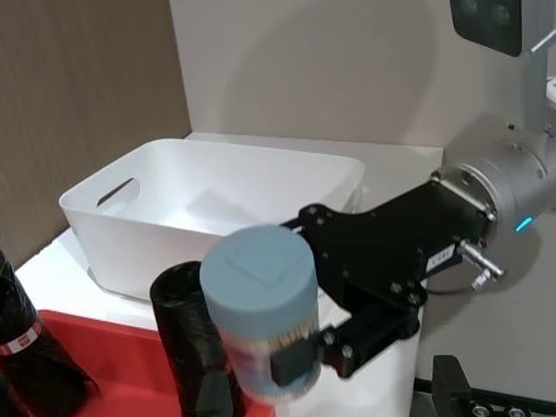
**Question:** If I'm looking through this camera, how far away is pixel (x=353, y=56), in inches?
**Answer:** around 33 inches

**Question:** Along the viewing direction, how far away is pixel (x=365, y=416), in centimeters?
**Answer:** around 42 centimeters

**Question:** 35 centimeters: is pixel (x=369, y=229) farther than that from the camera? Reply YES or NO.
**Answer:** NO

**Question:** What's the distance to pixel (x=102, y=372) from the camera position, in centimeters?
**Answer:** around 45 centimeters

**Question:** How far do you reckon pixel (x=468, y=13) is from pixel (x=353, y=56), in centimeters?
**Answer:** around 62 centimeters

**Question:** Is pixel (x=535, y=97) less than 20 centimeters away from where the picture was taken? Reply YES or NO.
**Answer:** NO

